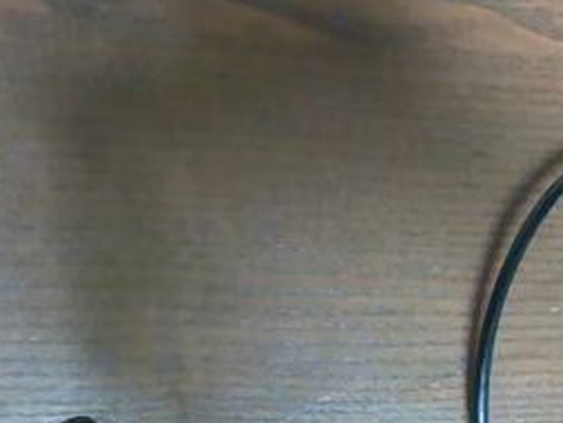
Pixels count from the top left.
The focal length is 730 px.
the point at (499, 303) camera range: 21.4 cm.
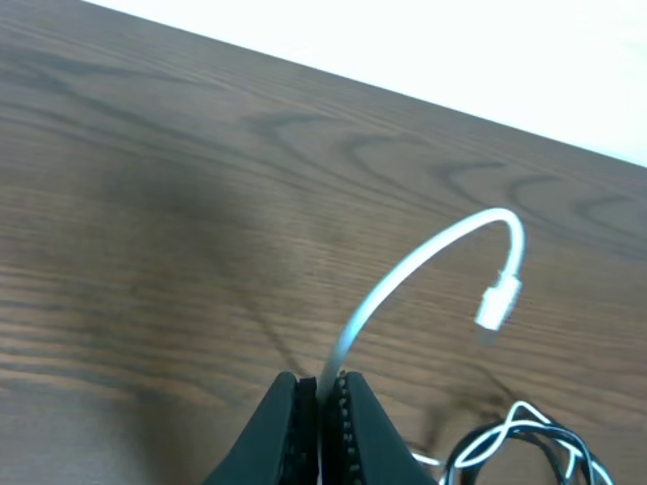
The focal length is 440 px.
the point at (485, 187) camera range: 49.3 cm.
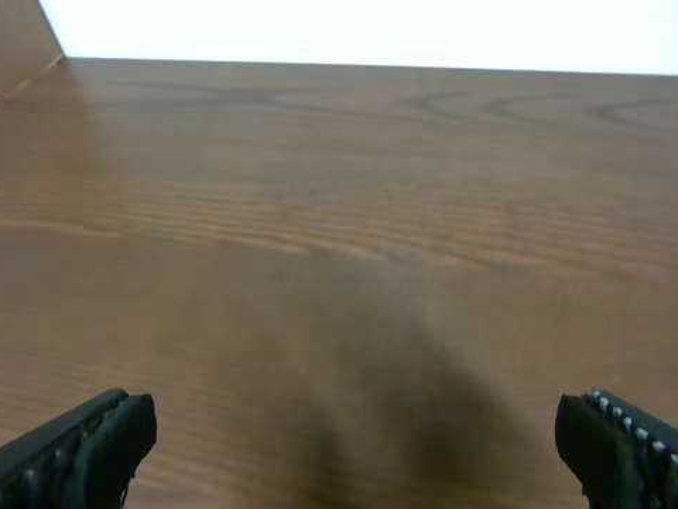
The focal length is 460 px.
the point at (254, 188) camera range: 42.8 cm.
